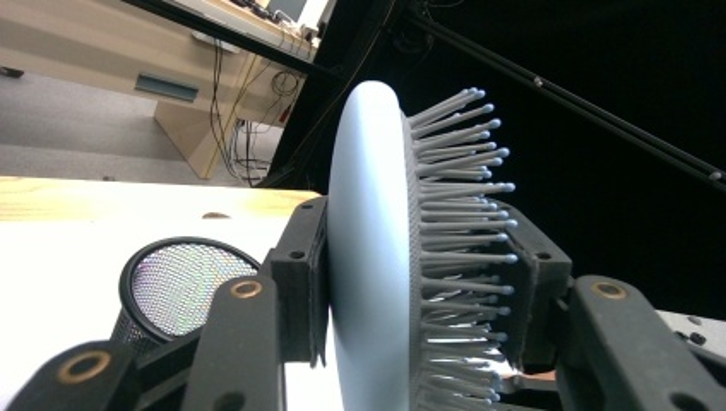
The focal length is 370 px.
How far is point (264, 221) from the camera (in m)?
0.484
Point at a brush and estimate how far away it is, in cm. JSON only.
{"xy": [420, 223], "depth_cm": 8.6}
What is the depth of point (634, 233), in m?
1.004
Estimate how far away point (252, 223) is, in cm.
46.8
